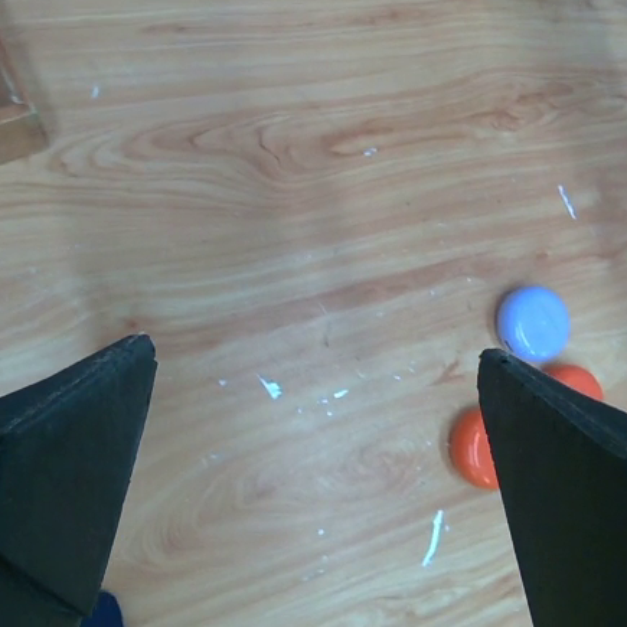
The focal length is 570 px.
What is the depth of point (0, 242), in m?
0.284
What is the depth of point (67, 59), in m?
0.305
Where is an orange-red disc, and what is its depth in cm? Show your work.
Position in the image: (470, 453)
Opposite edges: (461, 417), (478, 486)
Apparent size = sqrt((478 - 461)^2 + (486 - 417)^2) = 71 px
True size: about 4.1 cm
Depth = focal length * true size / apparent size = 570 * 4.1 / 71 = 32.9 cm
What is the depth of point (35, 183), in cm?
29.3
